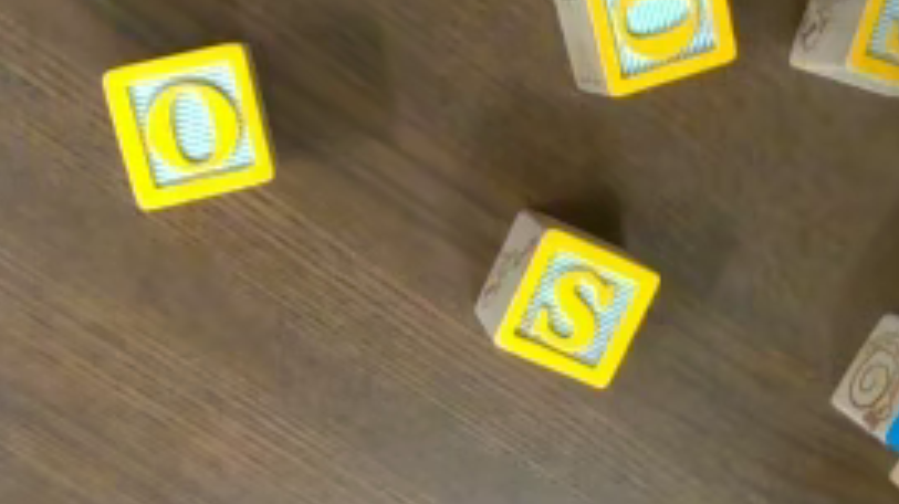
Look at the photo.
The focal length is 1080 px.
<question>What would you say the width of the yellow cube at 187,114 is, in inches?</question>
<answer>1.2 inches</answer>
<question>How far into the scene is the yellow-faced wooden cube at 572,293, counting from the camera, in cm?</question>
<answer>25.0 centimetres</answer>
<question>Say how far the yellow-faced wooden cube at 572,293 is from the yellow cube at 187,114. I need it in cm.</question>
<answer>9.4 centimetres</answer>
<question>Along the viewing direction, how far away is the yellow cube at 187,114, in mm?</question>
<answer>229 millimetres</answer>
